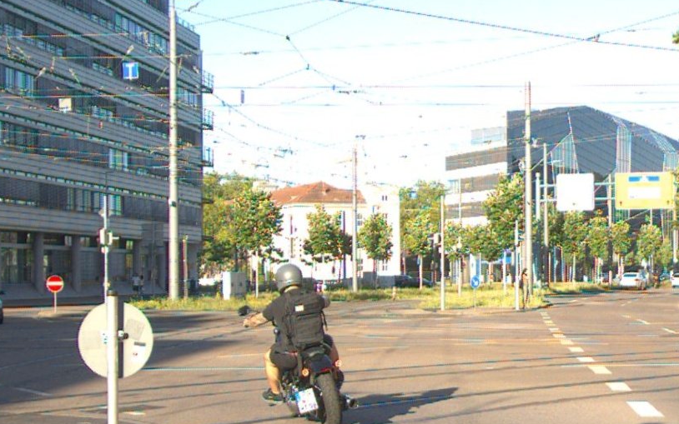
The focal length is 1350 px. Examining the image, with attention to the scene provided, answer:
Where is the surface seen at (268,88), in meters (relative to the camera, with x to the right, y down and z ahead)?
(-1.55, -2.61, 30.51)

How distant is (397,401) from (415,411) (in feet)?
3.55

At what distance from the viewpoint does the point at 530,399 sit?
15698 mm

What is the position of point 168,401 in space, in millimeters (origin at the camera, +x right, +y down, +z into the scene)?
(-2076, 2218, 16888)

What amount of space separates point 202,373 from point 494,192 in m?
51.8

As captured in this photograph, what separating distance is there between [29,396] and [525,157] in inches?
1770

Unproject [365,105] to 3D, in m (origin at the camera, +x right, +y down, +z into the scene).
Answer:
(0.65, -2.47, 33.12)

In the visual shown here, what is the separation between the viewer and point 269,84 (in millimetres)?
30536

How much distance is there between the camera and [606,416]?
1382cm

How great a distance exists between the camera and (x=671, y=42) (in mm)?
58434

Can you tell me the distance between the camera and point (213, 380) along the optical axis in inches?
789

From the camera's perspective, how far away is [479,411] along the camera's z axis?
14.7 meters

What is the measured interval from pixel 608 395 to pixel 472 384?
253 centimetres

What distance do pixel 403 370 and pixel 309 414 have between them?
358 inches

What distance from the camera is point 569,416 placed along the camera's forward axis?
1385cm

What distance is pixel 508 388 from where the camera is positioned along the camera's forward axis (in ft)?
57.1

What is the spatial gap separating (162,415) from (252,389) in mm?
3351

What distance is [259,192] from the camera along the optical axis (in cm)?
7417
